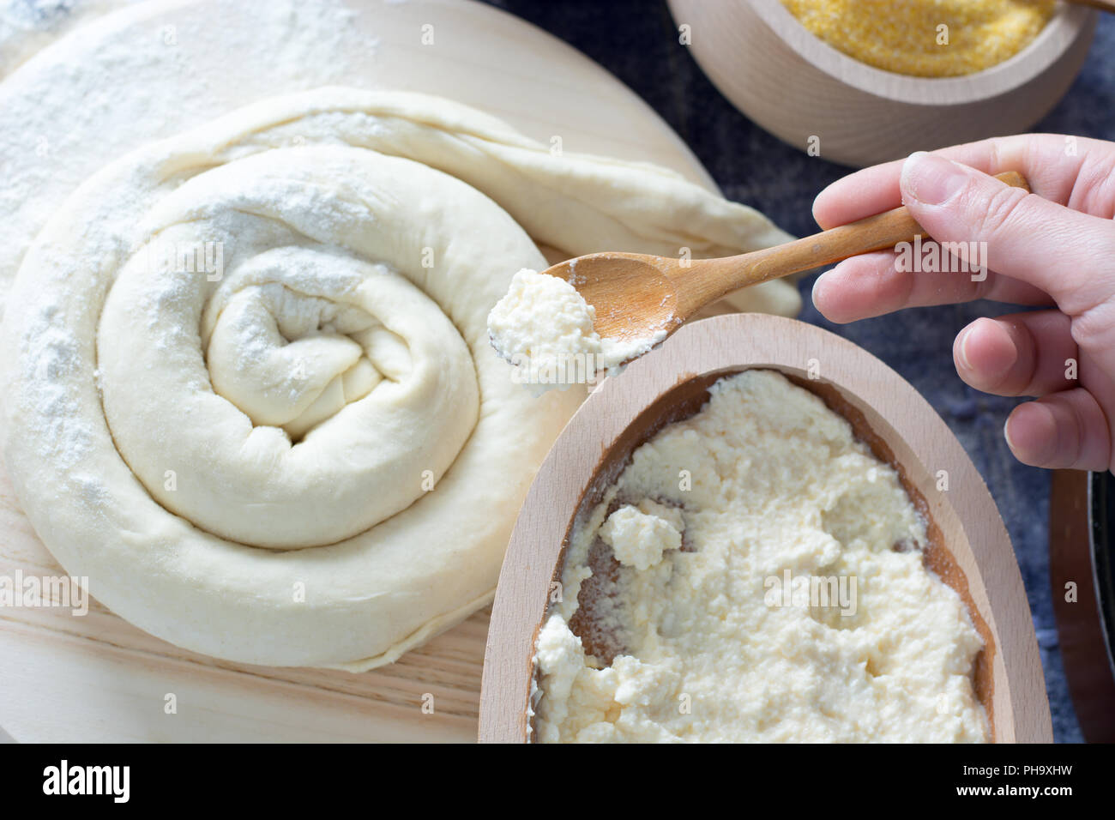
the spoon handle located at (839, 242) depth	13 inches
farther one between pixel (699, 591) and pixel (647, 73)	pixel (647, 73)
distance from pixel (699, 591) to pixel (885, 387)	3 inches
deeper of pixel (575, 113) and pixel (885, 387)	pixel (575, 113)
